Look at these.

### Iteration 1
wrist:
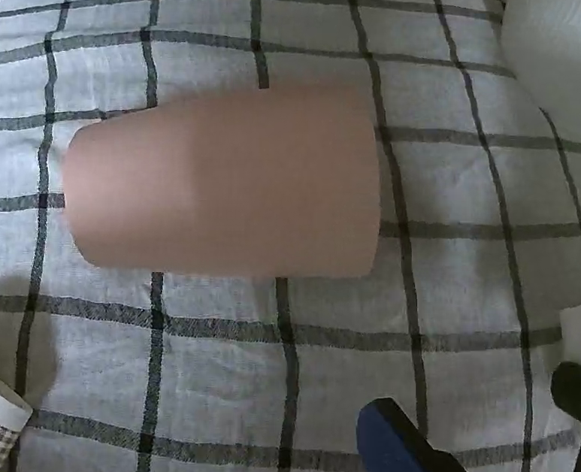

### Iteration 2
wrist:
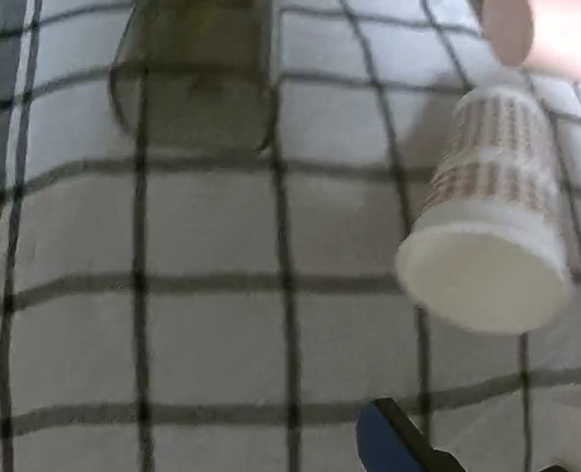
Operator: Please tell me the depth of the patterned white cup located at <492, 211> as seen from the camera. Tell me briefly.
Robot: 0.150 m from the camera.
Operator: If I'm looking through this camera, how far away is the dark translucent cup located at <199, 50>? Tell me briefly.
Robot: I'd estimate 0.225 m.
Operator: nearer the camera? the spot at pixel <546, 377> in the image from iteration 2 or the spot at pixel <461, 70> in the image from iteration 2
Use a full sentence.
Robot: That would be the spot at pixel <546, 377> in the image from iteration 2.
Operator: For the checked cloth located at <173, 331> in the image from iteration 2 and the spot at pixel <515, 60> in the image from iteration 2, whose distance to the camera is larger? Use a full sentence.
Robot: It would be the spot at pixel <515, 60> in the image from iteration 2.
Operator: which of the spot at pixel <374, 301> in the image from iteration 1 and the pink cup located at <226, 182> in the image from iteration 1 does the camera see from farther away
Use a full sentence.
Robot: The spot at pixel <374, 301> in the image from iteration 1, it's more distant.
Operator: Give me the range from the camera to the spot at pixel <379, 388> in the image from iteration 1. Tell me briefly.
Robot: Maybe 0.189 m.
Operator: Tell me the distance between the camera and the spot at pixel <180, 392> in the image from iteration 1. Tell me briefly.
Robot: 0.177 m, roughly.
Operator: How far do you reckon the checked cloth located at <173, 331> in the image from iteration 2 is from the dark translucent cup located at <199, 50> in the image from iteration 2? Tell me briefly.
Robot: Around 0.144 m.
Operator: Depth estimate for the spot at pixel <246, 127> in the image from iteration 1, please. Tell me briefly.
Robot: 0.149 m.
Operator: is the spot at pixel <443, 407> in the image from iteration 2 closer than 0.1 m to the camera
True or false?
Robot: false
